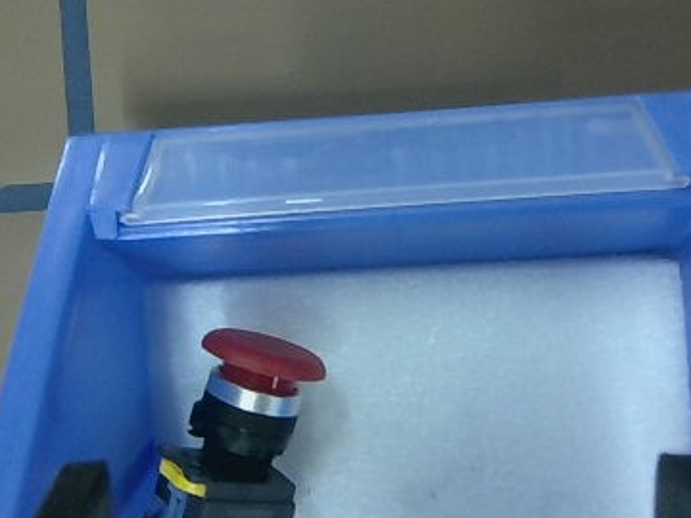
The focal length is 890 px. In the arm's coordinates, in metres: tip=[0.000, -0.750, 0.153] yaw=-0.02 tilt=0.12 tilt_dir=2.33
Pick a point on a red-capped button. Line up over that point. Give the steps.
Red-capped button: pixel (265, 363)
Where the gripper would land: (379, 328)
Offset right in the picture ≈ -0.033 m
Offset up in the picture ≈ -0.003 m
Picture right, in the arm's axes = (cos(yaw), sin(yaw)) = (cos(-0.02), sin(-0.02)) = (1.000, -0.020)
Picture up, in the arm's axes = (-sin(yaw), cos(yaw)) = (0.020, 1.000)
Move = offset right × picture right + offset up × picture up = -0.033 × (1.000, -0.020) + (-0.003) × (0.020, 1.000) = (-0.033, -0.002) m
Goal = tip + move = (0.000, -0.750) + (-0.033, -0.002) = (-0.033, -0.752) m
Distance to move = √((-0.033)² + (-0.002)²) = 0.033 m
Lined up before the move (within 0.02 m)? 0.033 ≥ 0.02, so no
